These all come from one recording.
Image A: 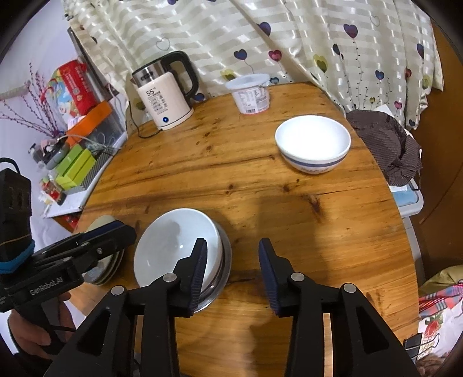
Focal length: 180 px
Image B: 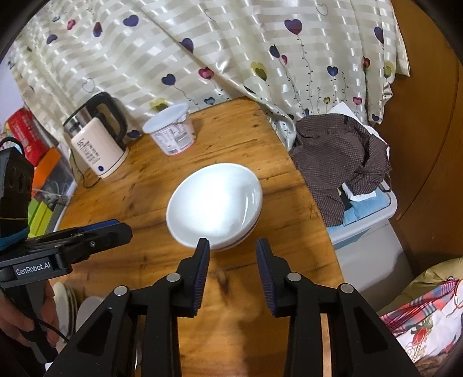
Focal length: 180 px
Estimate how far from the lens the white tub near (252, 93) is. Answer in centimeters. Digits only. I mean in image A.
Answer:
37.5
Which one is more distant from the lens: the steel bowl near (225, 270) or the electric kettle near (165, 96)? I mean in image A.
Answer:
electric kettle
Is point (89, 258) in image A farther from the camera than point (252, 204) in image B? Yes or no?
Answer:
No.
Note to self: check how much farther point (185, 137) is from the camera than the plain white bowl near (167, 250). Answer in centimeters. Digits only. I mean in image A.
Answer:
25.7
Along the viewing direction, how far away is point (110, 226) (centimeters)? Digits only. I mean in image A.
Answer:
16.3
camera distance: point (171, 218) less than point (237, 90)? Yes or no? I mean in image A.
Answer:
Yes.
